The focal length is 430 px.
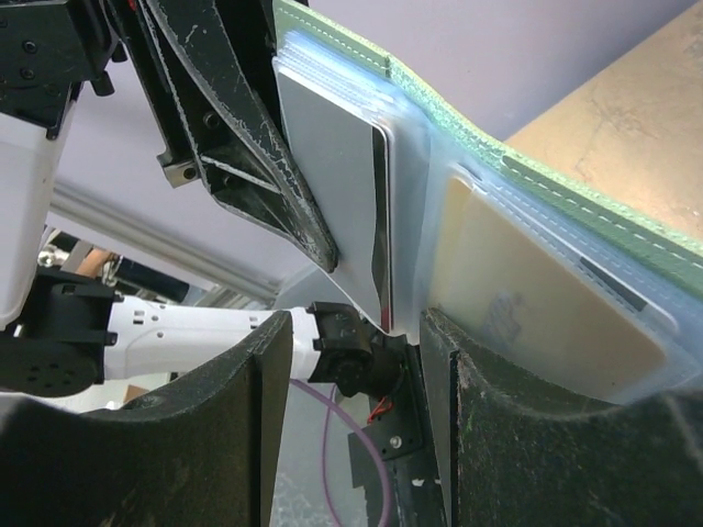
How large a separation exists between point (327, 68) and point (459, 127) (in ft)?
0.15

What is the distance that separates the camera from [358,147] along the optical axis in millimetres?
114

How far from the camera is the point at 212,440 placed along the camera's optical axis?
0.218 ft

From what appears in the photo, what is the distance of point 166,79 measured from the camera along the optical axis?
17.4 cm

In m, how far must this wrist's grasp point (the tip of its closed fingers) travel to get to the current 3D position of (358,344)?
0.32

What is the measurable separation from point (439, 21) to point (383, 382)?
17.12 inches

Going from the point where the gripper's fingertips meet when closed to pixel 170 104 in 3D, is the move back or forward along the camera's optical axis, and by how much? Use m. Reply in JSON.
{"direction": "forward", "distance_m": 0.037}

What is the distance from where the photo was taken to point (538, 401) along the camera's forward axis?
70 millimetres

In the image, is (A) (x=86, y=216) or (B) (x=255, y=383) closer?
(B) (x=255, y=383)

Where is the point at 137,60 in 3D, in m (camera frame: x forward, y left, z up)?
(0.170, 0.088, 0.083)

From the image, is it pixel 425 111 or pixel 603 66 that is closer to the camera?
pixel 425 111

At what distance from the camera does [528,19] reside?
20.10 inches

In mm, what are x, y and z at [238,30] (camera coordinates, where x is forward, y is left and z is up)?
(155, 43, 87)

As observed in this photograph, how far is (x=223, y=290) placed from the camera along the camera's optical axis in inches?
31.93

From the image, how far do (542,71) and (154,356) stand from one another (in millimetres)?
571

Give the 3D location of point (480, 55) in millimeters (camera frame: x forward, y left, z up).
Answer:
(541, -154, 270)

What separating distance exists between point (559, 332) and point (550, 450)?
0.05 m

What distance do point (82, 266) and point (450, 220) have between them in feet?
3.85

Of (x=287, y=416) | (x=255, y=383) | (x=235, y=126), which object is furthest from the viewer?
(x=287, y=416)

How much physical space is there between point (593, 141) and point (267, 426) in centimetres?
52.6

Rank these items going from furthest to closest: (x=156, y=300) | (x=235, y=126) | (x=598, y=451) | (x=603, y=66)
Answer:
(x=156, y=300), (x=603, y=66), (x=235, y=126), (x=598, y=451)

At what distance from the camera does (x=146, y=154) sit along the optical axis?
59.3cm

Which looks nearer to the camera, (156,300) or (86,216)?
(86,216)

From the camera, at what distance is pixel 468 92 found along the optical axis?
579 mm

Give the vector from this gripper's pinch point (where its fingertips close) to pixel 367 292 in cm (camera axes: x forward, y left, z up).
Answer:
(0.7, -0.4, 0.7)

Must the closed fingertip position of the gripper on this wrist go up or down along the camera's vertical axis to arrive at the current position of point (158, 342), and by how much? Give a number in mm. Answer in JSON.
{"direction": "down", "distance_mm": 49}

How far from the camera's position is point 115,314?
0.38 meters
